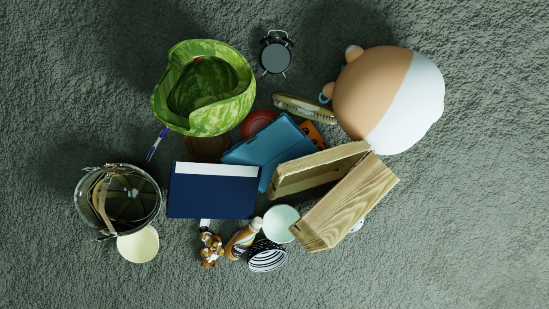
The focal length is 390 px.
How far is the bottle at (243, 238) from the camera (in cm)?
114.2
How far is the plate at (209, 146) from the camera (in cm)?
110.9
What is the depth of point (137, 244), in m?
1.114
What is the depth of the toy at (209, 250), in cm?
117.1
